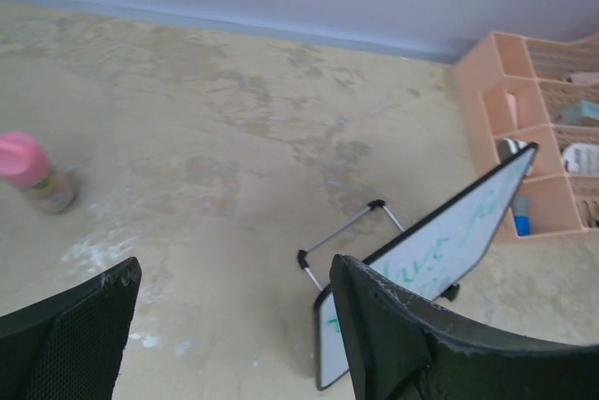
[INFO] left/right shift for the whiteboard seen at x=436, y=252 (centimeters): 18.5 right
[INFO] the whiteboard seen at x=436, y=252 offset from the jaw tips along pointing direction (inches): 4.9
